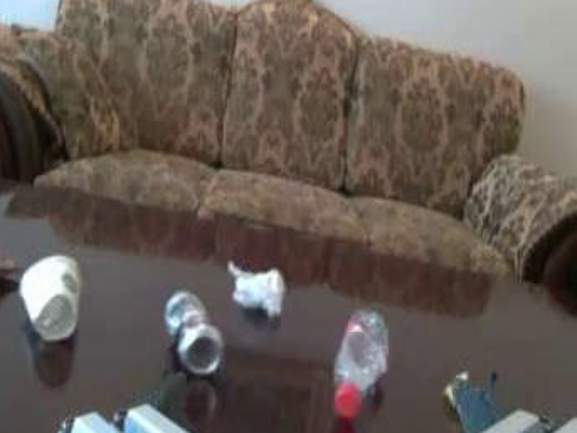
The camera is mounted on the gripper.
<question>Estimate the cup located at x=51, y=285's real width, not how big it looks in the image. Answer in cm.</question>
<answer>7.8 centimeters.</answer>
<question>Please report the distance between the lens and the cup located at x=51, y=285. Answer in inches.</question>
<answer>30.3 inches.</answer>
